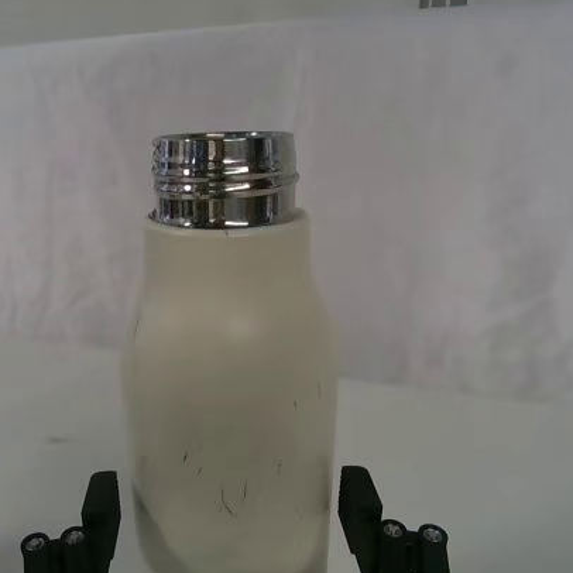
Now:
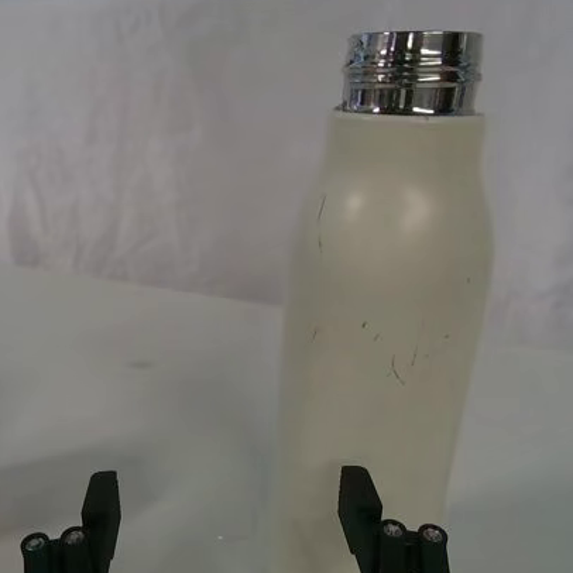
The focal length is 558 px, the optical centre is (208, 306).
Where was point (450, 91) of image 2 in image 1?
[262, 199]
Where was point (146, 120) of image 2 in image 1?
[73, 177]
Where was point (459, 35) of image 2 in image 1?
[263, 141]
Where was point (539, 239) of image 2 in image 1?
[469, 284]
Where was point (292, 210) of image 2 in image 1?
hidden
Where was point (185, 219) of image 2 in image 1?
[119, 275]
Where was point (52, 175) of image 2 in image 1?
out of view
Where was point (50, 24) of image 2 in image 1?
out of view
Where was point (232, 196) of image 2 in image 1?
hidden
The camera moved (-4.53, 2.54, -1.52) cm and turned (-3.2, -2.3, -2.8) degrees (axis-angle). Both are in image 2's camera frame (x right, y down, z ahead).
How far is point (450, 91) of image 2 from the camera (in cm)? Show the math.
In image 1: (262, 199)
Lens distortion: small
Without the rotation = (262, 199) rotated by (3.2, 2.3, 2.8) degrees = (292, 169)
Disparity in x = 292 - 450 = -158 px
Pixels from centre = 292 - 208 = 84 px
Depth = (focal length × move right - pixels from centre × move ahead) / disparity = (558 × (-4.53) - 84 × (-1.52)) / (-158) = (-2527.74 - (-127.68)) / (-158) = -2400.06 / (-158) = 15.2 cm
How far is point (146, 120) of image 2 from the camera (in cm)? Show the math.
In image 1: (73, 177)
Lens distortion: small
Without the rotation = (73, 177) rotated by (3.2, 2.3, 2.8) degrees = (102, 139)
Disparity in x = 102 - 146 = -44 px
Pixels from centre = 102 - 208 = -106 px
Depth = (focal length × move right - pixels from centre × move ahead) / disparity = (558 × (-4.53) - (-106) × (-1.52)) / (-44) = (-2527.74 - 161.12) / (-44) = -2688.86 / (-44) = 61.1 cm
